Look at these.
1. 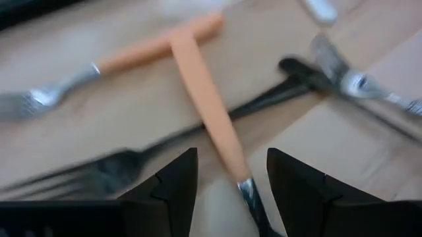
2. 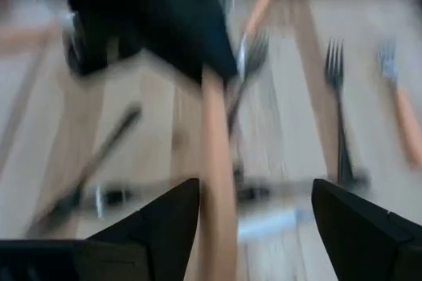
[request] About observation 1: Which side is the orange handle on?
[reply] left
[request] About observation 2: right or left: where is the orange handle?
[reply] right
